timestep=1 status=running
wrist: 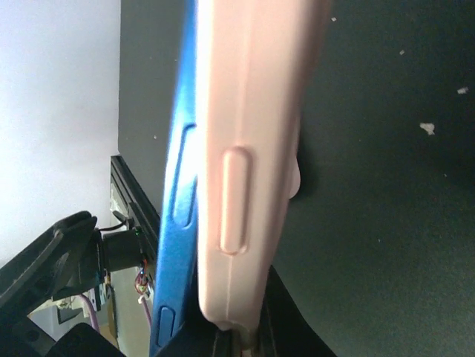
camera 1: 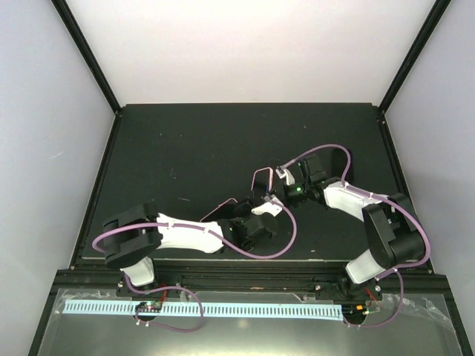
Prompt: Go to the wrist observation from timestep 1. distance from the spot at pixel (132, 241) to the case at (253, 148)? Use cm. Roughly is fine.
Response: About 47 centimeters

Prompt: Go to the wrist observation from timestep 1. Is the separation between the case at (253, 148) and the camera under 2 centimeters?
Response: No

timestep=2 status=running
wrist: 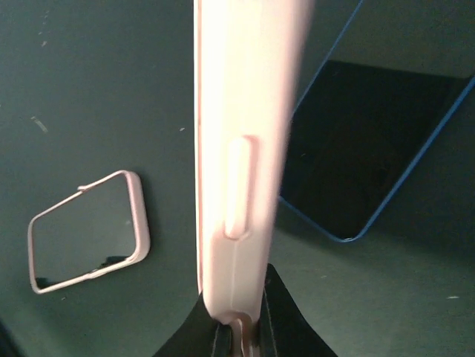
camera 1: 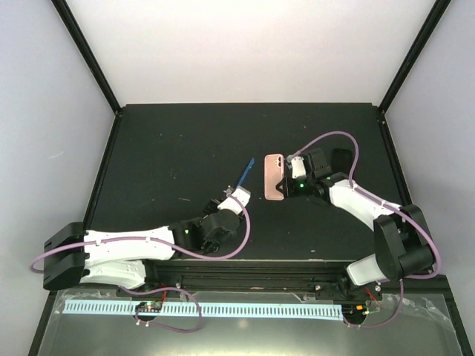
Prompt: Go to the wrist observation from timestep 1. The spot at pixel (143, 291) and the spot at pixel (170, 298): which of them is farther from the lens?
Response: The spot at pixel (143, 291)

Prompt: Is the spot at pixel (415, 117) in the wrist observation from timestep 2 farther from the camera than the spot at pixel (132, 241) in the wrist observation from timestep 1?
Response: No

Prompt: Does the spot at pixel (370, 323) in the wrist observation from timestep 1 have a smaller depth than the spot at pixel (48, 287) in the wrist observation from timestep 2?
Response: Yes

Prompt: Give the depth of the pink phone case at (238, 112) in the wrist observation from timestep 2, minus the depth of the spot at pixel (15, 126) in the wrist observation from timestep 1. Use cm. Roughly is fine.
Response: -55 centimeters

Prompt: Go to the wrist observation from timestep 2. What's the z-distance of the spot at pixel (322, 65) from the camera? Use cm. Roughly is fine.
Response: About 17 centimeters

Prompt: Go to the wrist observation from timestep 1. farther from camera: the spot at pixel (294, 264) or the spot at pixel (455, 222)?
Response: The spot at pixel (294, 264)

